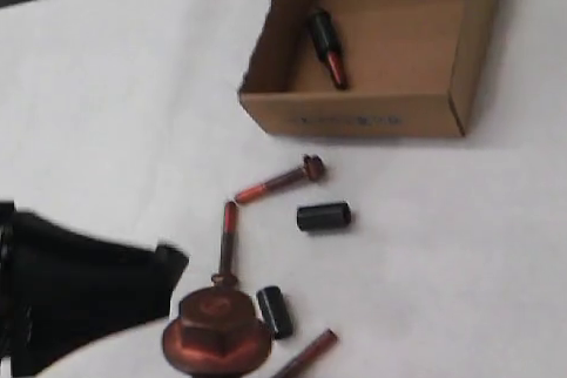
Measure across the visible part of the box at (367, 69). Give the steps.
Real span ≈ 14.8 cm
Edge pixels: (248, 69), (480, 69)
Span in the image = 480 − 248 = 232 px
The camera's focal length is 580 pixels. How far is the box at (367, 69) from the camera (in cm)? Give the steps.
Distance = focal length × real span / span in the image = 580 × 14.8 / 232 = 37.0 cm
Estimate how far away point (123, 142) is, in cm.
51.7
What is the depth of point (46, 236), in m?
0.24
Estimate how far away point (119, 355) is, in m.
0.45
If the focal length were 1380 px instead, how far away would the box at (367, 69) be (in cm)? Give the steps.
Distance = focal length × real span / span in the image = 1380 × 14.8 / 232 = 88.0 cm
